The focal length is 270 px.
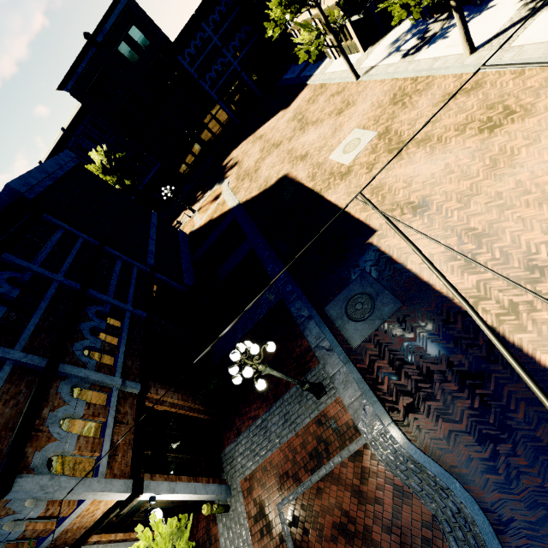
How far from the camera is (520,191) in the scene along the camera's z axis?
763 cm

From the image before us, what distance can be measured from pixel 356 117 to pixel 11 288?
17491 mm

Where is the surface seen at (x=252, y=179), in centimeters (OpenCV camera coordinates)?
(-174, -752, 2178)

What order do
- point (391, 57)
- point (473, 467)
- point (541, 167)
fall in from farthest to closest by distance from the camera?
point (391, 57) > point (541, 167) > point (473, 467)

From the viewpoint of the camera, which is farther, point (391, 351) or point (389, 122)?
point (389, 122)

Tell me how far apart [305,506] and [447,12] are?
22613 mm

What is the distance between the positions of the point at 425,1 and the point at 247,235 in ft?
41.3

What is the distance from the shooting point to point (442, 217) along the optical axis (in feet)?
29.0

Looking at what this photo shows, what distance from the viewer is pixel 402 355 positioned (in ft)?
24.9

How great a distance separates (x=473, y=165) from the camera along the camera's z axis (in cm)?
900

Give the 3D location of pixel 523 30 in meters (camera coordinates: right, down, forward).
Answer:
(9.32, -9.09, 10.23)

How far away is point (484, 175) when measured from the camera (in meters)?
8.58

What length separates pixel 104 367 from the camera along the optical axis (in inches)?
362

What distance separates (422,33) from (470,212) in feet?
43.5

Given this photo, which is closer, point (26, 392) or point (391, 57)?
point (26, 392)

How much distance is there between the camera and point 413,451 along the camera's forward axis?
6.26 m

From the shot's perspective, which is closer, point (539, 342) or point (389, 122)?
point (539, 342)

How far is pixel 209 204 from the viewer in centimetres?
2564

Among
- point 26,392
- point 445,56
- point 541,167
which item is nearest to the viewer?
point 26,392

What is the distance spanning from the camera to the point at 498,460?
5414 millimetres

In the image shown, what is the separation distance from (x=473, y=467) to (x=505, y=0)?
17.8 m

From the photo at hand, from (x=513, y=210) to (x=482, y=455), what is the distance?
6.23m

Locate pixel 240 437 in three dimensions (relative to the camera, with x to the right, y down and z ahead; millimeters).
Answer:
(-1210, 5837, 9805)
